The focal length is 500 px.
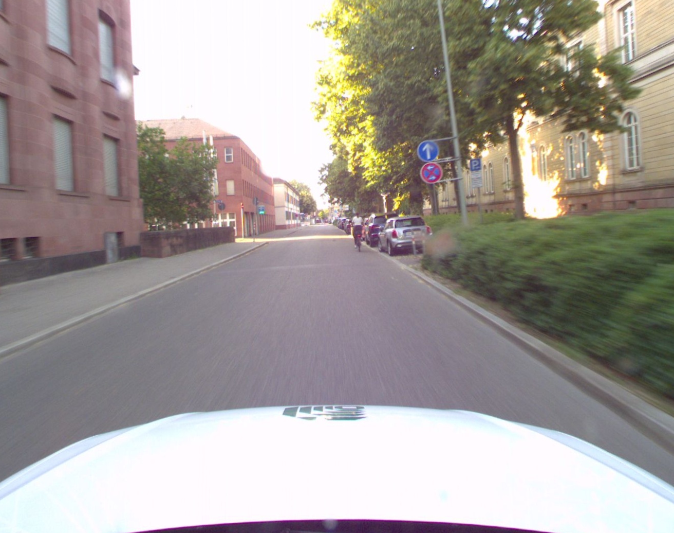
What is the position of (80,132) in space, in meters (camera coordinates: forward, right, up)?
(15.76, -8.52, 4.38)

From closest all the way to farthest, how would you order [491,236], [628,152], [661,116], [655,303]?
[655,303] < [491,236] < [661,116] < [628,152]

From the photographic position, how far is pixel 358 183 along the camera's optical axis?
4733 centimetres

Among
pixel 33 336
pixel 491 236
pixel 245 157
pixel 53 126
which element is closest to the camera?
pixel 33 336

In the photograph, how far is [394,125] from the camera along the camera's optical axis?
74.6ft

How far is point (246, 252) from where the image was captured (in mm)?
25901

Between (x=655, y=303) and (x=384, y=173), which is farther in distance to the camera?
(x=384, y=173)

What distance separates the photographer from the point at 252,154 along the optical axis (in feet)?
177

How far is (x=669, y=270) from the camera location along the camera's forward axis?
4.67 m

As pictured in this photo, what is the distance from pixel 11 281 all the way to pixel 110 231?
19.8 feet

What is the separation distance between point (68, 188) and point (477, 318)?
44.9 ft

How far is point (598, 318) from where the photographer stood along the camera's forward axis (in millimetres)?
5350

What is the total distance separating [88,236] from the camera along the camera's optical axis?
1600 centimetres

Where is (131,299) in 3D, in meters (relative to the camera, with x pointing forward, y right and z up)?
(10.57, -4.42, -0.65)

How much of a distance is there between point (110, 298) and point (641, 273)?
9425 millimetres

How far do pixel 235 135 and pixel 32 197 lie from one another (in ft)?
113

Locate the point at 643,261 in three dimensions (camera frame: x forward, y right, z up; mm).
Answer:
(5458, 3239, 83)

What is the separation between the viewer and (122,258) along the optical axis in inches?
724

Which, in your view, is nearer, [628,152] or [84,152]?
[84,152]

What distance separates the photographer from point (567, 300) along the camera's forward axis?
222 inches

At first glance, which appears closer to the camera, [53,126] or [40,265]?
[40,265]

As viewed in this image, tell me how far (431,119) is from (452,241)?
1188 centimetres

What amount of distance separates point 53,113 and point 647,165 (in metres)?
29.4
